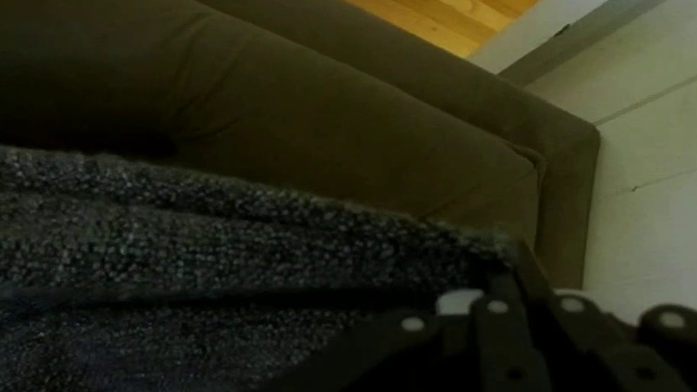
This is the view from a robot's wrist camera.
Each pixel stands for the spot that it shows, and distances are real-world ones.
From the point at <618, 119> to the point at <548, 174> it is 4.1 inches.
From the point at <621, 18> to the point at <214, 53> it is 16.8 inches.
From the point at <427, 278> to the point at <223, 163> it is 11.4 inches.
